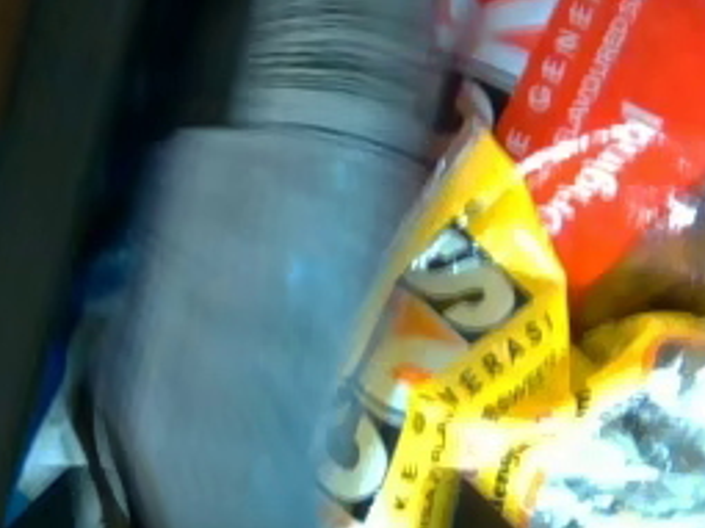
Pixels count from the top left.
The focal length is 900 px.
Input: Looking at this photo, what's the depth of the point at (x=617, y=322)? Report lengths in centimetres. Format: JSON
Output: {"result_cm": 16.4}
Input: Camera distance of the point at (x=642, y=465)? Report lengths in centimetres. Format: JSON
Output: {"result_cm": 16.8}
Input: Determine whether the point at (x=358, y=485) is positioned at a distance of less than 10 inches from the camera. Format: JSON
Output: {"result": true}
